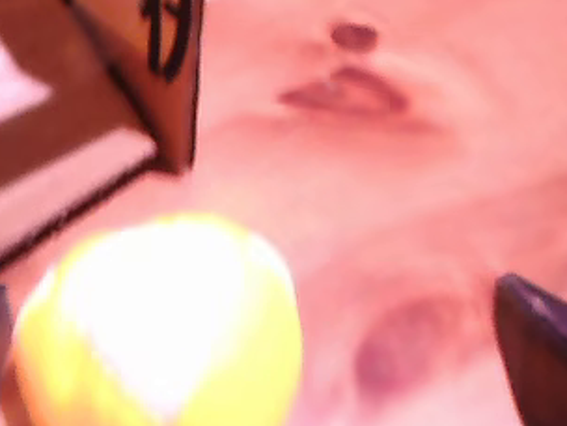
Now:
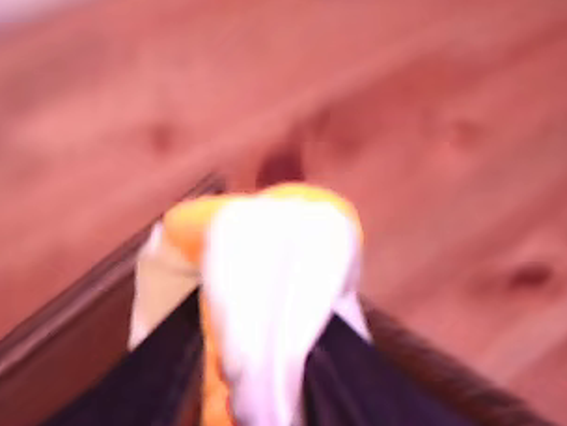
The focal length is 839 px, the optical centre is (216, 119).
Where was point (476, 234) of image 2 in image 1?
out of view
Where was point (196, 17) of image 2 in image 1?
out of view
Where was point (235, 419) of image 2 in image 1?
moved
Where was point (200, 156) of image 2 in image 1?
out of view
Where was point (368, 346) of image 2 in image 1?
on the gripper
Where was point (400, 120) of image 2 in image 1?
out of view
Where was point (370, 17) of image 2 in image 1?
out of view
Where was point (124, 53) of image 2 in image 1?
out of view
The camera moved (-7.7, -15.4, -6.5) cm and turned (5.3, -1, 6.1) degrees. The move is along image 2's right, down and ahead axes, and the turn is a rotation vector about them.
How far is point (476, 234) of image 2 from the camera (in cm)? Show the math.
Same point in image 1: out of view, so can't triangulate
Depth ~ 42.6 cm
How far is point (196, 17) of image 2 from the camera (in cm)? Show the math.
Same point in image 1: out of view, so can't triangulate
Depth ~ 56.3 cm
